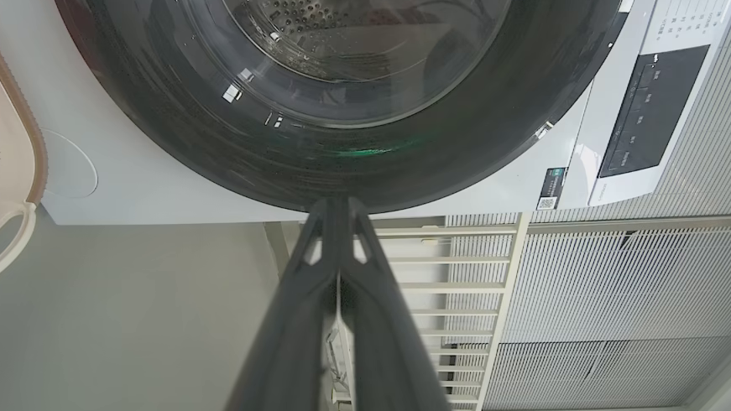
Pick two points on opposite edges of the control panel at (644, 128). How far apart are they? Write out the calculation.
Actual size ≈ 15.1 cm
Endpoints: (627, 173), (674, 50)
Size in pixels = √((674 - 627)² + (173 - 50)²) = 132 px
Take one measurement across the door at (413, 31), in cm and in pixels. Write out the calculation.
Actual size ≈ 47.7 cm
Endpoints: (69, 31), (618, 31)
Size in pixels = 618 - 69 = 549 px
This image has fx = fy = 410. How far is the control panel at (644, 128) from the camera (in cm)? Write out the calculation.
Distance = focal length × actual size / size in pixels = 410 × 15.1 / 132 = 46.9 cm
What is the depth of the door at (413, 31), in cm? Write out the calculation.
Distance = focal length × actual size / size in pixels = 410 × 47.7 / 549 = 35.6 cm
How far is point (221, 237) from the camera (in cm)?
125.2
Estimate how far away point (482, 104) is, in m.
0.40
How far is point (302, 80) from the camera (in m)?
0.45
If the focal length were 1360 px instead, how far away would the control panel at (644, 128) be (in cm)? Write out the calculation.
Distance = focal length × actual size / size in pixels = 1360 × 15.1 / 132 = 155.6 cm
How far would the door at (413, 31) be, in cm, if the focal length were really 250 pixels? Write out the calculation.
Distance = focal length × actual size / size in pixels = 250 × 47.7 / 549 = 21.7 cm
